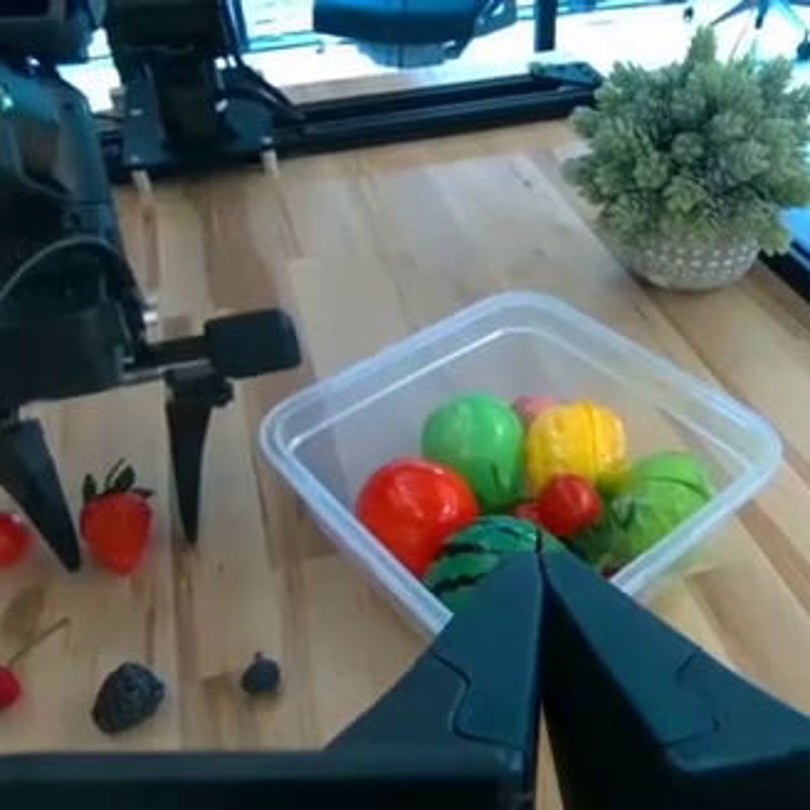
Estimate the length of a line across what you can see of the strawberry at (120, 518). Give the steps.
Actual size ≈ 3.2 cm
Edges: (80, 518), (151, 518)
Size in the image = 151 − 80 = 71 px
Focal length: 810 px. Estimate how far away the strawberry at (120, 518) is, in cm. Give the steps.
Distance from the camera = focal length × actual size / size in the image = 810 × 3.2 / 71 = 36.5 cm
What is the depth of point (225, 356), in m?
0.359
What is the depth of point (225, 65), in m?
0.694
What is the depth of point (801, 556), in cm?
37.4
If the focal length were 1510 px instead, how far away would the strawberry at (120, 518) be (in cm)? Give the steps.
Distance from the camera = focal length × actual size / size in the image = 1510 × 3.2 / 71 = 68.1 cm
